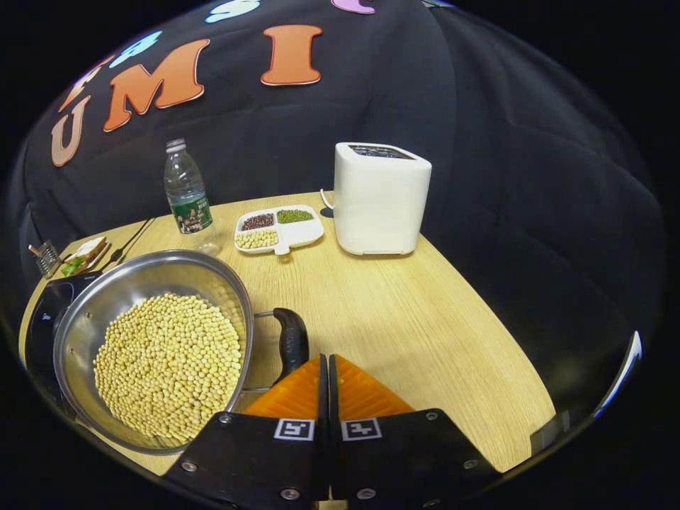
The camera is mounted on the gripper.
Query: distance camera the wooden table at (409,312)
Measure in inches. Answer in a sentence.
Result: Its depth is about 10.4 in.
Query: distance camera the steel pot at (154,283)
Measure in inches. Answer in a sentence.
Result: Its depth is about 9.2 in.
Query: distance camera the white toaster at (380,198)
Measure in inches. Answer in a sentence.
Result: Its depth is about 11.4 in.
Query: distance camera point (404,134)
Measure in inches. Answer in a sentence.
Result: Its depth is about 24.7 in.
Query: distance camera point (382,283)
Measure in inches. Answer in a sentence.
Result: Its depth is about 12.1 in.
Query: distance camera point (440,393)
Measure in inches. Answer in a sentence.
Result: Its depth is about 6.6 in.
